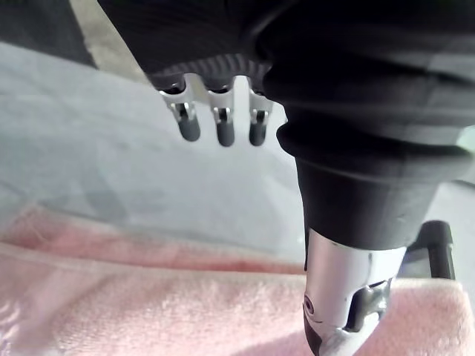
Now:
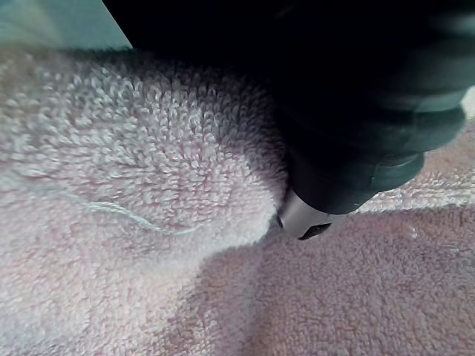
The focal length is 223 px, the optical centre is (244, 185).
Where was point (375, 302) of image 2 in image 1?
out of view
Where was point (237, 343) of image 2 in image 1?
out of view
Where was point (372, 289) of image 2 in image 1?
out of view
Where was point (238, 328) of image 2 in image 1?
out of view
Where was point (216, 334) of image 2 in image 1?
out of view
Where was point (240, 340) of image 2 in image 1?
out of view
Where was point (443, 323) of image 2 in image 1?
out of view
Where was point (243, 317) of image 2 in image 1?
out of view
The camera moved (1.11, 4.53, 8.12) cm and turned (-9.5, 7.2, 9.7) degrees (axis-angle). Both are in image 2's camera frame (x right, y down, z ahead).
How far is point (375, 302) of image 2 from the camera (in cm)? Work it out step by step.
In image 1: out of view, so can't triangulate
Depth by eye ≈ 9.2 cm
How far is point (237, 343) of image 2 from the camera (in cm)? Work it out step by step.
In image 1: out of view, so can't triangulate
Depth by eye ≈ 9.4 cm
